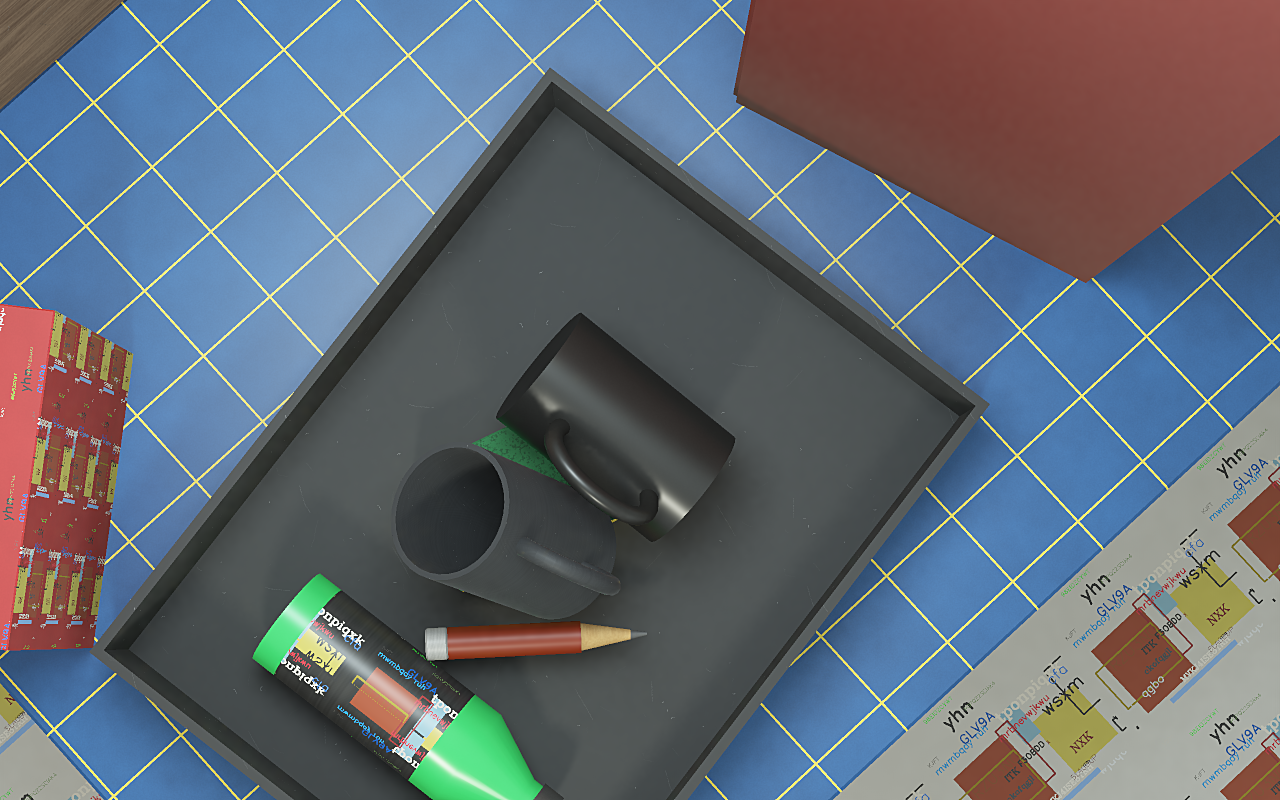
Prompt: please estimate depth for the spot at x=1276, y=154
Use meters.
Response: The depth is 1.55 m.

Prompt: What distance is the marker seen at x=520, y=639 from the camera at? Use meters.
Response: It's roughly 1.48 m from the lens.

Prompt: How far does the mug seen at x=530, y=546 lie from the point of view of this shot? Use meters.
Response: Estimated at 1.37 m.

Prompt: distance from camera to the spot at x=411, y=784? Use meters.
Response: Looks like 1.52 m.

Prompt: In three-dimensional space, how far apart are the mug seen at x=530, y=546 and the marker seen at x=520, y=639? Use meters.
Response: Roughly 0.12 m in a straight line.

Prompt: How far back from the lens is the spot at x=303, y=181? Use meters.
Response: About 1.55 m from the camera.

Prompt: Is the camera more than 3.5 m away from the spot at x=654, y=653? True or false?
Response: False

